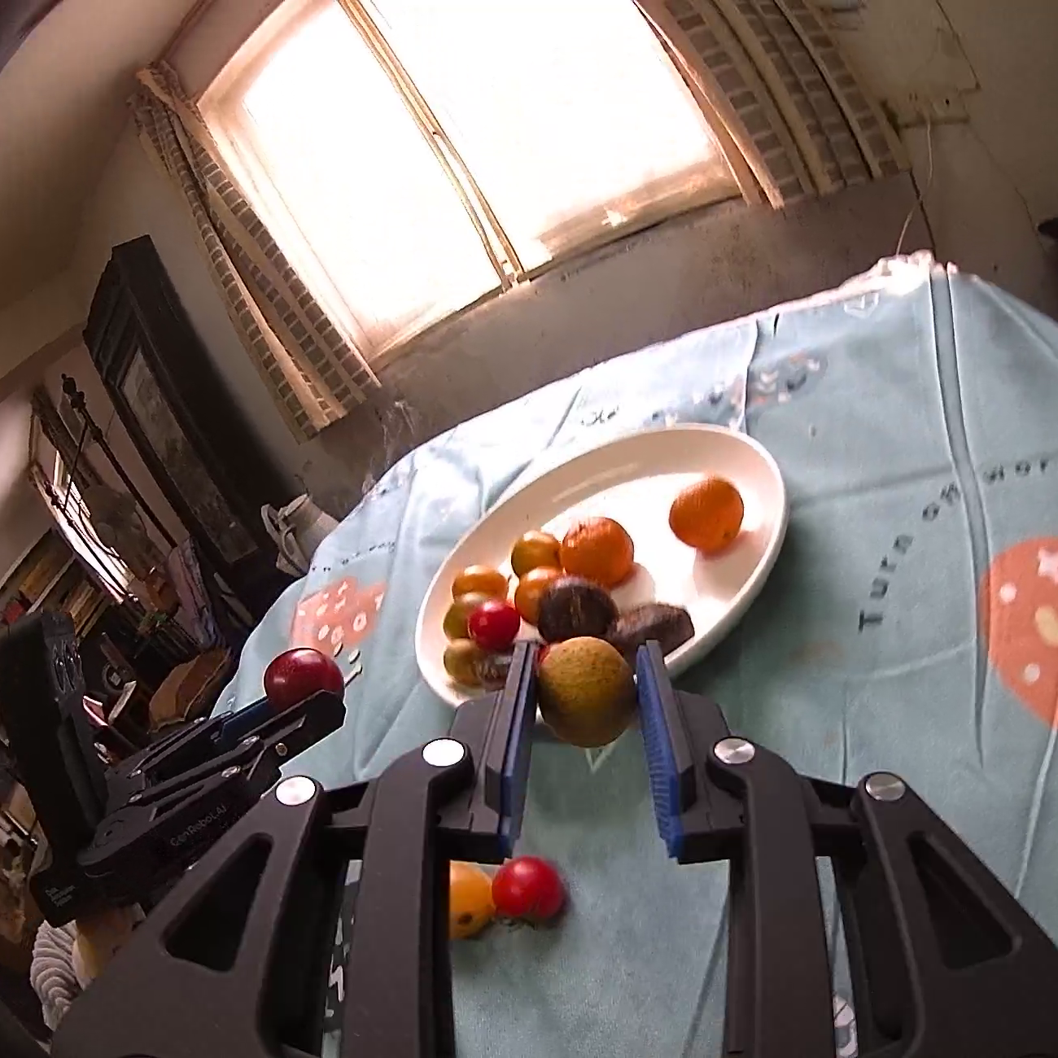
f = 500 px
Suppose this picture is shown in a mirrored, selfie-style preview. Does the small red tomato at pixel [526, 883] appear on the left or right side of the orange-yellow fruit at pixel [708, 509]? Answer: Right.
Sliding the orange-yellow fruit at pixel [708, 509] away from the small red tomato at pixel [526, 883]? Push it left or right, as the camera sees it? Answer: Right.
